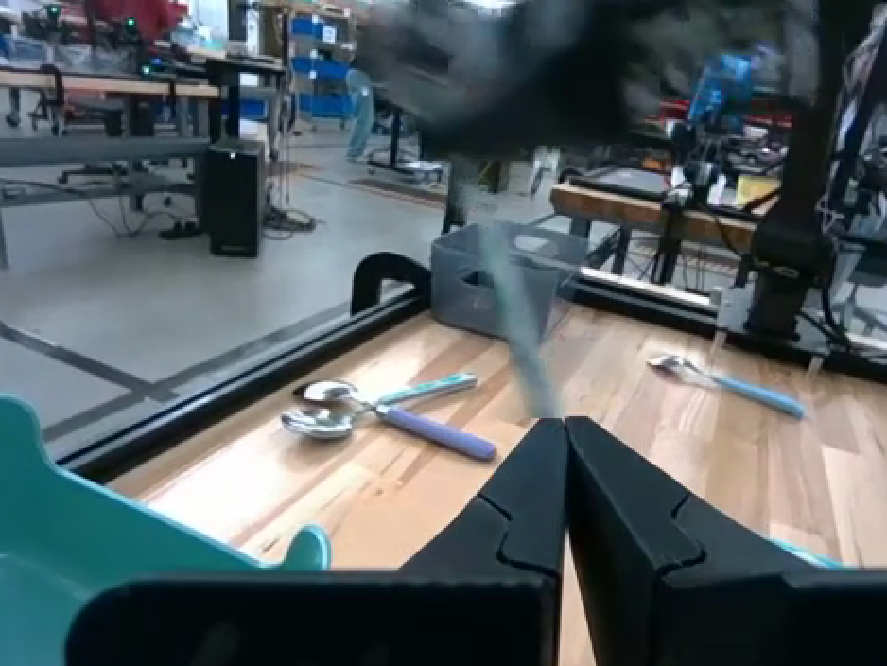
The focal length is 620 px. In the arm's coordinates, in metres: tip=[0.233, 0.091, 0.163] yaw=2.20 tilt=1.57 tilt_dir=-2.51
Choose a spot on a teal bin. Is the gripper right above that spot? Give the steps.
Teal bin: at (27, 540)
Going straight down, the gripper lands: below the image
Offset right in the image ≈ -0.216 m
Offset up in the image ≈ 0.135 m
Image right, in the arm's axes = (cos(yaw), sin(yaw)) = (cos(2.20), sin(2.20)) = (-0.589, 0.808)
Image up, in the arm's axes = (-sin(yaw), cos(yaw)) = (-0.808, -0.589)
Move = offset right × image right + offset up × image up = -0.216 × (-0.589, 0.808) + 0.135 × (-0.808, -0.589) = (0.018, -0.254) m
Goal = tip + move = (0.233, 0.091) + (0.018, -0.254) = (0.251, -0.163) m
Distance to move = √(0.018² + (-0.254)²) = 0.255 m
Lined up (within 0.02 m)? 0.255 ≥ 0.02, so no
